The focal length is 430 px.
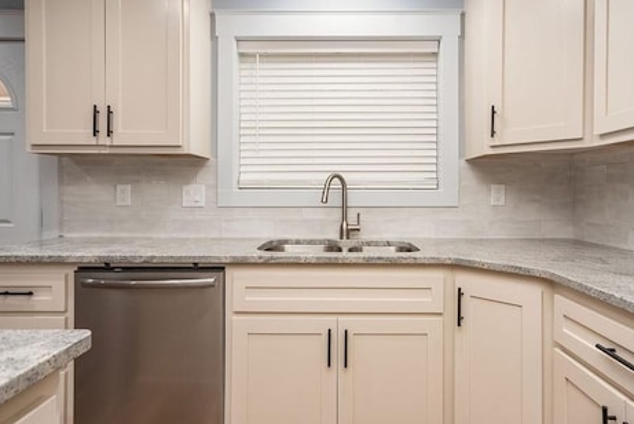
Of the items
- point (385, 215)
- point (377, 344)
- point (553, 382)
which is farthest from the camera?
point (385, 215)

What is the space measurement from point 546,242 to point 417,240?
0.67 m

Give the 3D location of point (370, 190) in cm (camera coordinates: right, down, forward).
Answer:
(30, -12, 239)

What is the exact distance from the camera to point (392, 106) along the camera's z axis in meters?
2.44

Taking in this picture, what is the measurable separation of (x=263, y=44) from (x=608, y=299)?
82.3 inches

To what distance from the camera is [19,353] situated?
2.32 ft

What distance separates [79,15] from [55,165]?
32.7 inches

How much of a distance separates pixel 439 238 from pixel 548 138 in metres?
0.80

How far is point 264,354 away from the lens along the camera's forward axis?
1.82 metres

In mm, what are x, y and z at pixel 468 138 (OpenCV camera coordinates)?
(809, -391, 2243)

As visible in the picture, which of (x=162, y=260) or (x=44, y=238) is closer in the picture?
(x=162, y=260)

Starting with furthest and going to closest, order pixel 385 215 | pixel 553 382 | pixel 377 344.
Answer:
pixel 385 215 → pixel 377 344 → pixel 553 382

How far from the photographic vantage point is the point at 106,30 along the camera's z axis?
2107 mm

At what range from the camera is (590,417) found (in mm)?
1202

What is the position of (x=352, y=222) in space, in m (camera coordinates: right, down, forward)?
(0.20, 0.06, 2.39)

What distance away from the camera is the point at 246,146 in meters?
2.50

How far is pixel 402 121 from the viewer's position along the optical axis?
8.01 feet

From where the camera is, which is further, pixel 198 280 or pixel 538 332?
pixel 198 280

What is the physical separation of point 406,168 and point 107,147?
5.07ft

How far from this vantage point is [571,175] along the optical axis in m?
2.31

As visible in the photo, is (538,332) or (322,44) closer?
(538,332)

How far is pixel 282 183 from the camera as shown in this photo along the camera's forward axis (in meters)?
2.48

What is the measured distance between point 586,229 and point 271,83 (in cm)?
191
